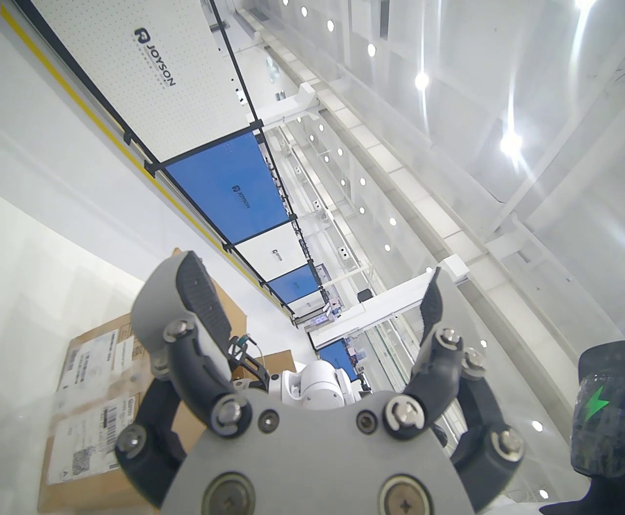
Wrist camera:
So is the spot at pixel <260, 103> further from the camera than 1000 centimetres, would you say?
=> Nope.
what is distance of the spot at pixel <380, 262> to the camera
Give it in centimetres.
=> Roughly 751.4 centimetres from the viewpoint.
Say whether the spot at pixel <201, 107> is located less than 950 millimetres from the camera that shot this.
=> Nope.
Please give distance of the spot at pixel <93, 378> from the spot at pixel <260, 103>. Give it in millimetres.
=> Just about 9013 millimetres.
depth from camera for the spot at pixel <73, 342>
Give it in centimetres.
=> Around 33.2 centimetres.
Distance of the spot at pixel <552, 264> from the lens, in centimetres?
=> Its depth is about 409.1 centimetres.
